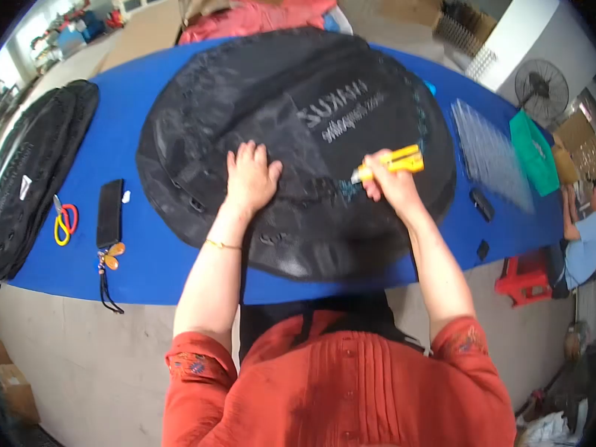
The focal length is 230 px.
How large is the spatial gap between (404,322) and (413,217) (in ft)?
2.869

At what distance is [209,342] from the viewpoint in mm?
291

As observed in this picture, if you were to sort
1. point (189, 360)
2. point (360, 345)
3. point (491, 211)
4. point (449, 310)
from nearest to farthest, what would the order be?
point (189, 360)
point (360, 345)
point (449, 310)
point (491, 211)

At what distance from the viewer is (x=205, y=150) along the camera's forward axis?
0.451 meters

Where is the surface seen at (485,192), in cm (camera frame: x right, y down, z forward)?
(56.9, -10.2, 51.3)

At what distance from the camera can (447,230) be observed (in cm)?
46.9

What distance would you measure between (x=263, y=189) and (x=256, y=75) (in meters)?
0.424

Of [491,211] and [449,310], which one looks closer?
[449,310]

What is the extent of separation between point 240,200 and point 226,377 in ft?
0.891

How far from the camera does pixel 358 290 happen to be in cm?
43.4

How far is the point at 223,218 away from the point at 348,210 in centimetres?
23.2

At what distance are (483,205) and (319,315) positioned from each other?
1.823 feet

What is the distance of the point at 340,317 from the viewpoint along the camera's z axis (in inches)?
16.42

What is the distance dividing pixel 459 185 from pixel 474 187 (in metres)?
0.071

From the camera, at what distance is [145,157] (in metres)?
0.437

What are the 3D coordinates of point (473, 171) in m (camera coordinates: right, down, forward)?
(0.521, -0.162, 0.518)

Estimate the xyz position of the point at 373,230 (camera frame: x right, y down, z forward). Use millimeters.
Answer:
(150, 13, 435)

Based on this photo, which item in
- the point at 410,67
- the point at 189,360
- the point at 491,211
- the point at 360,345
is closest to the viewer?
the point at 189,360

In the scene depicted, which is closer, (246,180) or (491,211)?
(246,180)

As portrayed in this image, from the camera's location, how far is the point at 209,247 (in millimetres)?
344

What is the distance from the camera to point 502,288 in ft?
3.761

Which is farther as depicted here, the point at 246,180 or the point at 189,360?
the point at 246,180

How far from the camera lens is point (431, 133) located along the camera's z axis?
552mm
